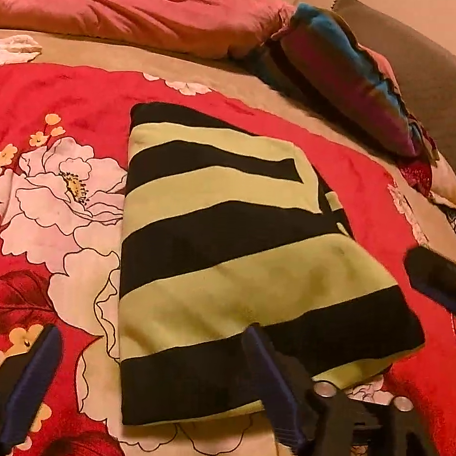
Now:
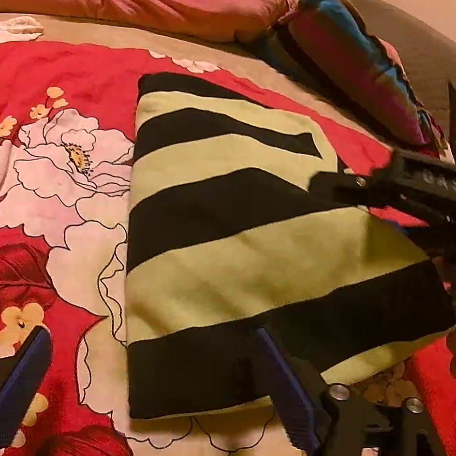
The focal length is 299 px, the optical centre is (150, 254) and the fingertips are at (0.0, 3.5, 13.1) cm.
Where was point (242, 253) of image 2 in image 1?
[220, 283]
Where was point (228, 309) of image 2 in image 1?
[207, 331]
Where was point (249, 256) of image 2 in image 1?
[226, 285]
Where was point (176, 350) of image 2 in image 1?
[163, 366]
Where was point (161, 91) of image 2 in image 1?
[151, 122]
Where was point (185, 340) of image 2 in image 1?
[170, 357]
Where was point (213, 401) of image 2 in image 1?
[196, 410]
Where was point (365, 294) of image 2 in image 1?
[333, 317]
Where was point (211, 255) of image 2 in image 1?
[193, 283]
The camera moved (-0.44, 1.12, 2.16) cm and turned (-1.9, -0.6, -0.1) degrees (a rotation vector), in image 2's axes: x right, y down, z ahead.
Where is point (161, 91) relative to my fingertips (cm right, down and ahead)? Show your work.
In image 1: (151, 122)
Lens distortion: too large to triangulate
Estimated depth ≈ 23.0 cm
Right of the camera ≈ 0.9 cm
Down from the camera ≈ -14.1 cm
From the fingertips = (right, down, depth) − fingertips = (0.9, -14.1, 23.0) − (0.0, 3.5, 13.1) = (0.9, -17.6, 9.9) cm
Between the fingers? no
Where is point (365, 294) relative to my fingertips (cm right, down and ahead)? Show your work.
In image 1: (333, 317)
Lens distortion: too large to triangulate
Estimated depth ≈ 12.0 cm
Right of the camera ≈ 10.8 cm
Down from the camera ≈ 2.0 cm
From the fingertips = (right, down, depth) − fingertips = (10.8, 2.0, 12.0) − (0.0, 3.5, 13.1) = (10.8, -1.5, -1.1) cm
Between the fingers? no
